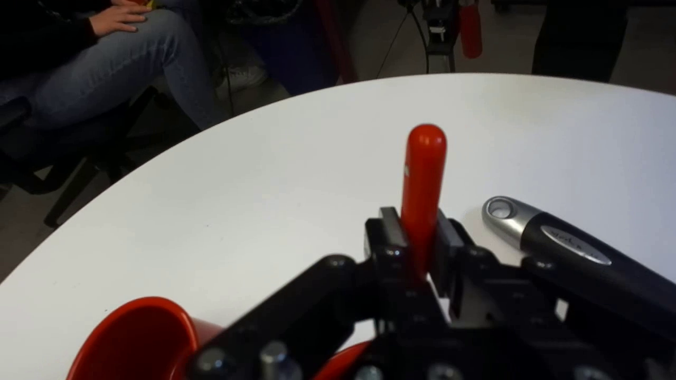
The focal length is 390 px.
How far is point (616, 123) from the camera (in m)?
0.274
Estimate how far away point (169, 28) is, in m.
1.031
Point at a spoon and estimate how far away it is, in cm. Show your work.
Pixel: (424, 159)
Edges: (402, 197), (438, 201)
Apparent size = √((438 - 402)² + (201 - 197)²) = 36 px
Actual size ≈ 1.3 cm
Depth = focal length × actual size / apparent size = 390 × 1.3 / 36 = 14.1 cm
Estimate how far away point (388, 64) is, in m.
1.434
